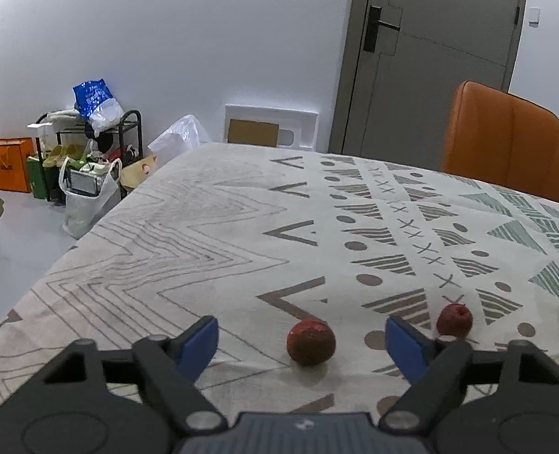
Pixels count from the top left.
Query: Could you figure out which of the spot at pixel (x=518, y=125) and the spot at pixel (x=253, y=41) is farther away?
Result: the spot at pixel (x=253, y=41)
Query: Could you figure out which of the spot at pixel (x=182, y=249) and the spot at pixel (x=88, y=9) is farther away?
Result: the spot at pixel (x=88, y=9)
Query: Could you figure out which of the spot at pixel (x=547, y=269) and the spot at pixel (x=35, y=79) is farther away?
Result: the spot at pixel (x=35, y=79)
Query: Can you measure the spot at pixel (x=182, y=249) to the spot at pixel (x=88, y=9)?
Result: 1.94 metres
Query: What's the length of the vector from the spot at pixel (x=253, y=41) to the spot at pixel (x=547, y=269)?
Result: 1.58 metres
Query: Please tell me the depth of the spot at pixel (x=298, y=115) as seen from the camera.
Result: 1.61 metres
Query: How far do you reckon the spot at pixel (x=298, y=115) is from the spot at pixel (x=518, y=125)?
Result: 1.10 metres
